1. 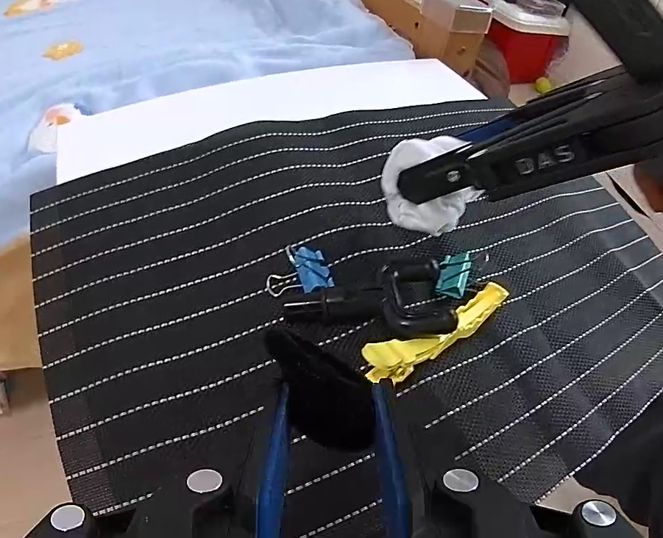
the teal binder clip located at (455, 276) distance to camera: 24.5 centimetres
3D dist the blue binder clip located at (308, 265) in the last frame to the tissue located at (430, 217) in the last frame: 6.7 centimetres
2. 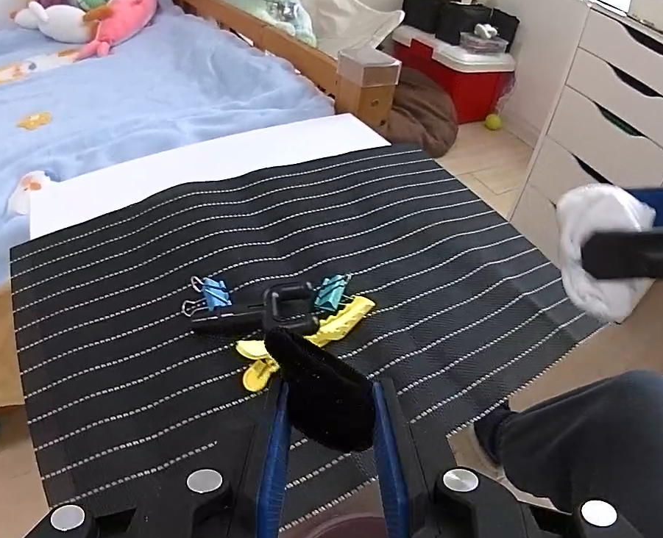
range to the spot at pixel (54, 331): 27.6 centimetres
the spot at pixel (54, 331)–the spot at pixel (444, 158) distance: 139.2 centimetres
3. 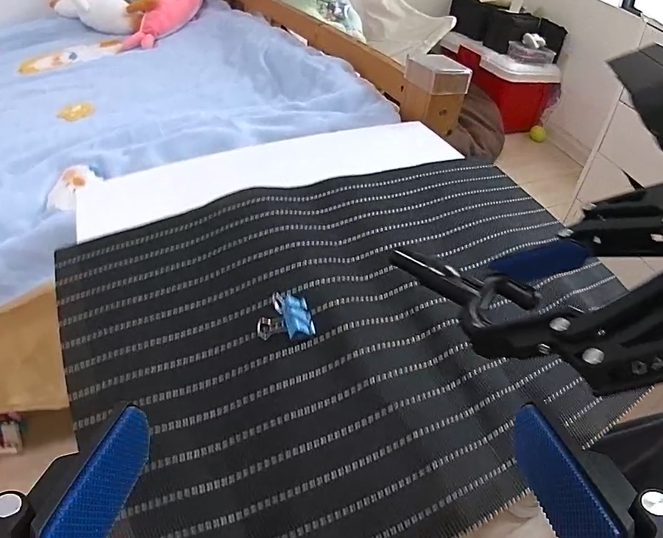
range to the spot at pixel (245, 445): 22.5 centimetres
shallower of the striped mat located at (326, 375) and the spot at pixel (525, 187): The striped mat located at (326, 375)
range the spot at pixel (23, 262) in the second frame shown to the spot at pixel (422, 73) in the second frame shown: 158.0 centimetres
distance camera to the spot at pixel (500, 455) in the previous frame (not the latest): 56.7 centimetres
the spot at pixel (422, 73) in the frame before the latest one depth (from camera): 157.9 centimetres
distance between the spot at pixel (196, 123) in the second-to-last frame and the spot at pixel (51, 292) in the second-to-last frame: 33.7 centimetres
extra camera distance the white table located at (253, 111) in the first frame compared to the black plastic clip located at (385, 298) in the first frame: 12.3 centimetres
